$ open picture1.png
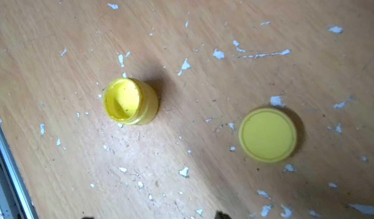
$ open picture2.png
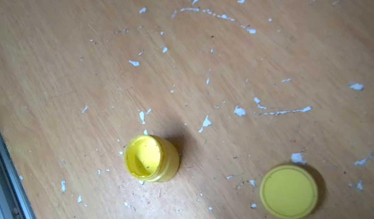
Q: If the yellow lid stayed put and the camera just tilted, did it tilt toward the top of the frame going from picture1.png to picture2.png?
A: yes
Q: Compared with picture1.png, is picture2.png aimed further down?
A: no
